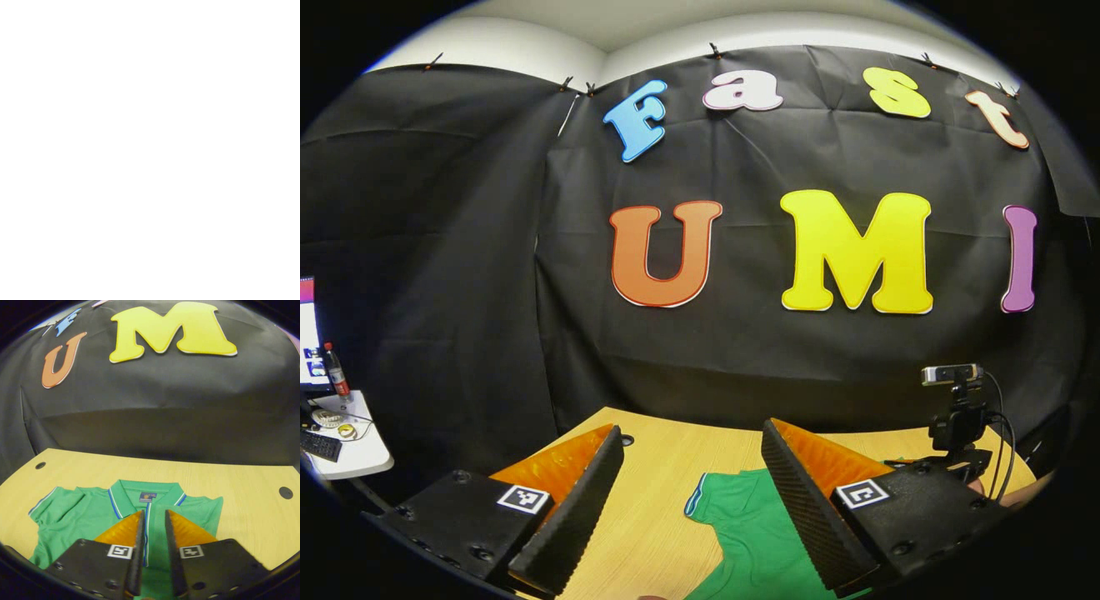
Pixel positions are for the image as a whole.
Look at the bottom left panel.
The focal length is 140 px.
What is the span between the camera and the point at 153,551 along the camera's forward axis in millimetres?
149

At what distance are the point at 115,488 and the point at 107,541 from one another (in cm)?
22.3

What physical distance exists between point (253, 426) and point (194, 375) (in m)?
0.217

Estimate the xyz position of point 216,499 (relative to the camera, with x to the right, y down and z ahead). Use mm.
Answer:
(137, 117, 235)

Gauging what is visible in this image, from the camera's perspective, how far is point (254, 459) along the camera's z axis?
32.9 centimetres

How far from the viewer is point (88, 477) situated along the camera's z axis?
1.146 feet

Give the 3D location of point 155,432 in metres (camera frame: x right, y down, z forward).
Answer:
(0.016, -0.055, 0.372)

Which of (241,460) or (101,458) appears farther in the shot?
(101,458)

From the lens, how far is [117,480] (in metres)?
0.318

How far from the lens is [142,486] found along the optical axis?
30.2 cm

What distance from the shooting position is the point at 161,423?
13.77 inches

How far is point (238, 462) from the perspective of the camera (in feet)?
1.167

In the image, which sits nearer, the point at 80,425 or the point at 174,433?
the point at 174,433

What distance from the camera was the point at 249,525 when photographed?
0.162 meters

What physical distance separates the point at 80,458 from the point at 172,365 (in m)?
0.456

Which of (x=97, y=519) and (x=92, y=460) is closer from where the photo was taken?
(x=97, y=519)

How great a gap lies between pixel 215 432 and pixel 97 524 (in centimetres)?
36.5
